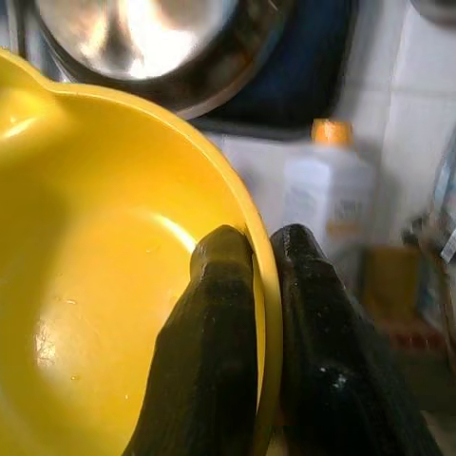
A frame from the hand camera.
Across, is the yellow cap seen at (327, 132) bigger than 41 millimeters? Answer yes or no.
no
Quick one: depth of the metal bowl seen at (185, 54)?
about 351 millimeters
Give the true size of the yellow cap seen at (327, 132) along its longest axis.
about 40 millimeters
